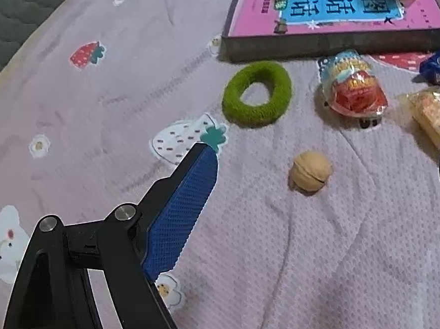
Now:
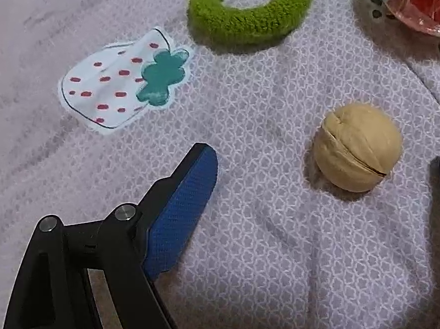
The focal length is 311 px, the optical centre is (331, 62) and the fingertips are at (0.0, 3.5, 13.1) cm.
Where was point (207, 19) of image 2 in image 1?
[236, 111]
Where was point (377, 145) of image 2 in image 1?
[317, 167]
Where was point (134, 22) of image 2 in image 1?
[190, 108]
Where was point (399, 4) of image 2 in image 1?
[332, 102]
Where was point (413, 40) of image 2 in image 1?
[344, 118]
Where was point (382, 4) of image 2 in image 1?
[327, 100]
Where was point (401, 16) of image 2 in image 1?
[334, 108]
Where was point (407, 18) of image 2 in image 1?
[337, 109]
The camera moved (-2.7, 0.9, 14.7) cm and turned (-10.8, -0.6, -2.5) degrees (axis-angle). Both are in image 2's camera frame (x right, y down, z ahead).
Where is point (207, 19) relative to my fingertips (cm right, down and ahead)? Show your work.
In image 1: (236, 111)
Lens distortion: small
Corrected for the turn = (236, 111) rotated by (10.8, 0.6, 2.5) degrees = (240, 48)
Disparity in x = 240 − 207 = 33 px
Pixels from centre = 240 − 331 = -91 px
Depth = (focal length × move right − pixels from centre × move ahead) / disparity = (311 × (-2.7) − (-91) × 14.7) / 33 = (-839.7 − (-1337.7)) / 33 = 498 / 33 = 15.1 cm
Right of the camera ≈ -6.4 cm
Down from the camera ≈ -2.2 cm
Offset = (right, down, depth) − fingertips = (-6.4, -2.2, 15.1) − (0.0, 3.5, 13.1) = (-6.4, -5.7, 2.0) cm
Would the fingertips close on that exact spot? no
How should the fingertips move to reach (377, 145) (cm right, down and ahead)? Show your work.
In image 1: (317, 167)
Lens distortion: small
Corrected for the turn = (317, 167) rotated by (10.8, 0.6, 2.5) degrees = (318, 104)
Disparity in x = 318 − 377 = -59 px
Pixels from centre = 318 − 331 = -13 px
Depth = (focal length × move right − pixels from centre × move ahead) / disparity = (311 × (-2.7) − (-13) × 14.7) / (-59) = (-839.7 − (-191.1)) / (-59) = -648.6 / (-59) = 11.0 cm
Right of the camera = (x − centre x) × depth / focal length = (377 − 331) × 11.0 / 311 = 1.6 cm
Down from the camera = (y − centre y) × depth / focal length = (145 − 62) × 11.0 / 311 = 2.9 cm
Offset = (right, down, depth) − fingertips = (1.6, 2.9, 11.0) − (0.0, 3.5, 13.1) = (1.6, -0.6, -2.1) cm
Would the fingertips close on that exact spot? yes
